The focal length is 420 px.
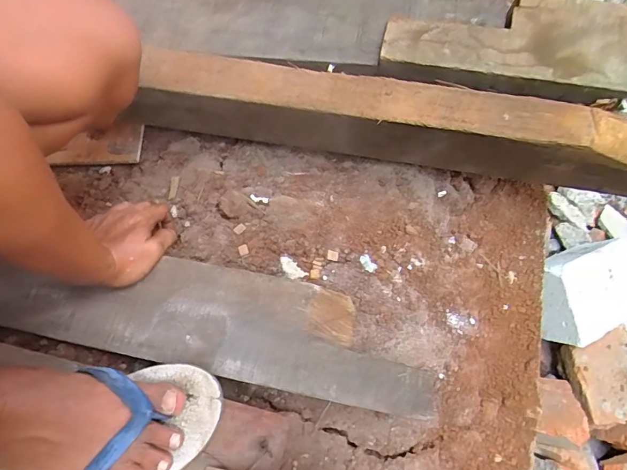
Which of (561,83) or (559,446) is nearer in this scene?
(561,83)

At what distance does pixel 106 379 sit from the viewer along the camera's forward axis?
0.387m

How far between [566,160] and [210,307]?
47.6 centimetres

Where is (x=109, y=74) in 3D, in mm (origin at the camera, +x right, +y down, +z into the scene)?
(-200, -158, 417)

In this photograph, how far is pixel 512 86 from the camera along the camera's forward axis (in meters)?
0.533

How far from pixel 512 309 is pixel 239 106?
0.496 m

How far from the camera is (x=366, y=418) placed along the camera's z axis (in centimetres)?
52.9

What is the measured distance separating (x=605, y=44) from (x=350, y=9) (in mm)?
327

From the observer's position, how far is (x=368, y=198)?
2.160 feet

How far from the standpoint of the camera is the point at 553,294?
725mm

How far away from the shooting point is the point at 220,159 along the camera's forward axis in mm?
683

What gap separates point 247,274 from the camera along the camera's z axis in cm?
47.7

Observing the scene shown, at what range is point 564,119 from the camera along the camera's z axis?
51.5 cm

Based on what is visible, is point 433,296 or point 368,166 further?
point 368,166

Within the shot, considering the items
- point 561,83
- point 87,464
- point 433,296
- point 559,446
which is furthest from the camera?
point 559,446

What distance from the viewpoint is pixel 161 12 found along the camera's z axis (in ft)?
2.059

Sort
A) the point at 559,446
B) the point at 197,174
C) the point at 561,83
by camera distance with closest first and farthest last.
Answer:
the point at 561,83 → the point at 197,174 → the point at 559,446

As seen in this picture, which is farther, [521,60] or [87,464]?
[521,60]

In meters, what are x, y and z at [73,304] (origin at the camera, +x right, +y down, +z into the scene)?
(-0.273, 0.080, 0.486)

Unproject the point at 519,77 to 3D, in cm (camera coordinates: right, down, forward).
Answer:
(25.8, -19.7, 52.5)

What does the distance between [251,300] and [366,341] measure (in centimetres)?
17.8

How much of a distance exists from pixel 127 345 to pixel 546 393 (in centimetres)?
72.1

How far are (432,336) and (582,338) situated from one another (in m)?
0.321
